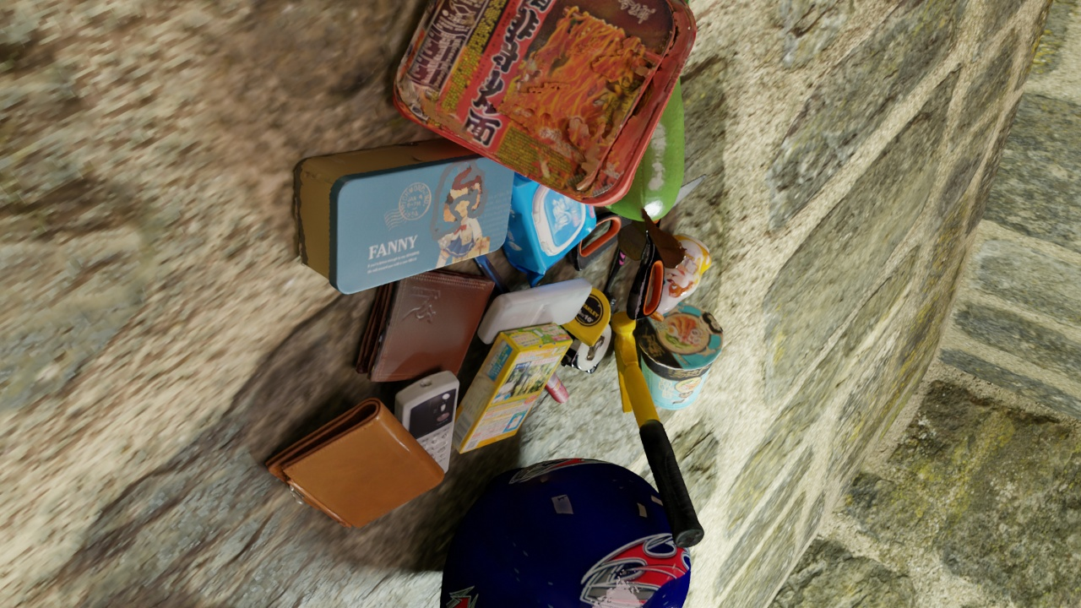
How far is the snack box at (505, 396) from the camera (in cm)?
77.6
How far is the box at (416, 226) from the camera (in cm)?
57.8
